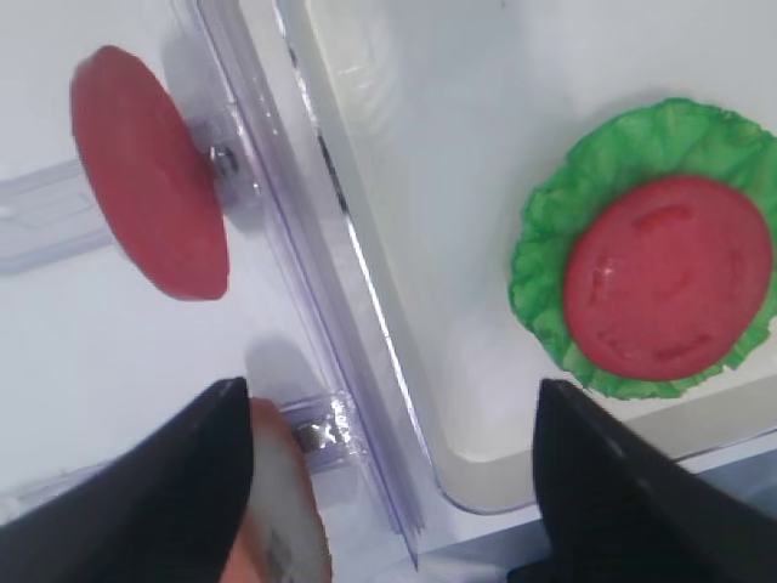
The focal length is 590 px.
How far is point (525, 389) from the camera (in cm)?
27.7
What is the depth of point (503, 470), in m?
0.289
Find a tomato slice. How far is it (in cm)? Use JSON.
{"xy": [670, 270], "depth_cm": 22.7}
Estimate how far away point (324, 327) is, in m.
0.260
